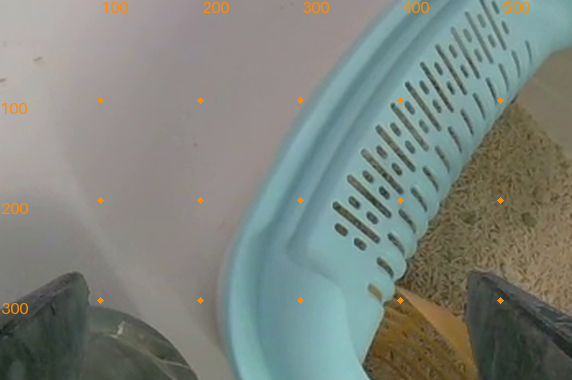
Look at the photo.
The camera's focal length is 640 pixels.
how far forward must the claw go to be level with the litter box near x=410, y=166 roughly 0.129 metres
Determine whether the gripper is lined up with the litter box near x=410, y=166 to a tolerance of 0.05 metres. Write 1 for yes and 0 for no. 0
